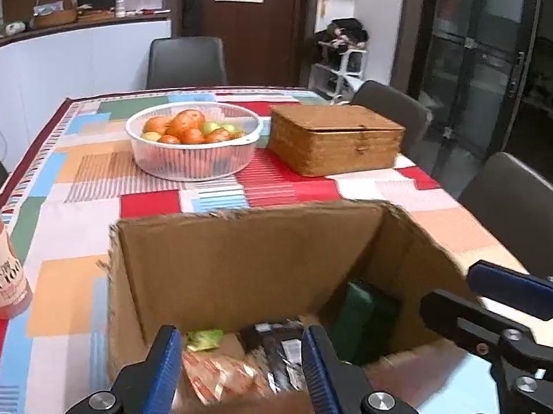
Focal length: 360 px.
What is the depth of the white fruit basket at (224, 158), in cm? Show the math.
Real size ≈ 21.7 cm
Opposite edges: (130, 141), (257, 141)
Apparent size = 257 - 130 = 127 px
Depth = focal length × real size / apparent size = 360 × 21.7 / 127 = 61.5 cm
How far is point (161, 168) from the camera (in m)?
0.584
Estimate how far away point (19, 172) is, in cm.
61.6
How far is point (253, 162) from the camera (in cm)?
66.7
